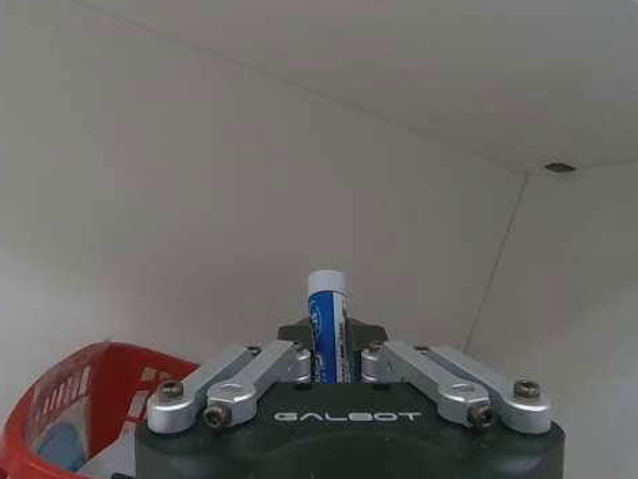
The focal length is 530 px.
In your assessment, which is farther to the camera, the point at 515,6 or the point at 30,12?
the point at 30,12

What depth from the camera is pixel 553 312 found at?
31.7 cm

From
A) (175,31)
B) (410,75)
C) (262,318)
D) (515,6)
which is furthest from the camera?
(262,318)

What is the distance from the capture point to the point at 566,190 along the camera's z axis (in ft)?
1.13

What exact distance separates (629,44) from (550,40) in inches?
1.02

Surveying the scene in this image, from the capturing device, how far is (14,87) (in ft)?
1.16

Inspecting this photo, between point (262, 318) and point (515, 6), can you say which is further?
point (262, 318)

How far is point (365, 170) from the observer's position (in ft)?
1.27

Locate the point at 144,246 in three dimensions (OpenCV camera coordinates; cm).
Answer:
(-12.3, 0.5, 37.2)

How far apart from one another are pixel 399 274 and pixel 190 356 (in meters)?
0.16

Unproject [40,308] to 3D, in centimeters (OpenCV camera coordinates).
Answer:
(-19.4, 4.8, 36.5)

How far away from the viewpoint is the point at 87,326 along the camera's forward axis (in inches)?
14.56

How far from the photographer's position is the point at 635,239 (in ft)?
0.89

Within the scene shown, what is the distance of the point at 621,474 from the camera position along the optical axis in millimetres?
233

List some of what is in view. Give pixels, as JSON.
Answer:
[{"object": "blue pen", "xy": [326, 322]}]

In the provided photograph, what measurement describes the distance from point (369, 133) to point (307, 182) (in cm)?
5.8

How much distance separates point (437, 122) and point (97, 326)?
0.27m

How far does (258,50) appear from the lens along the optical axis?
329 millimetres
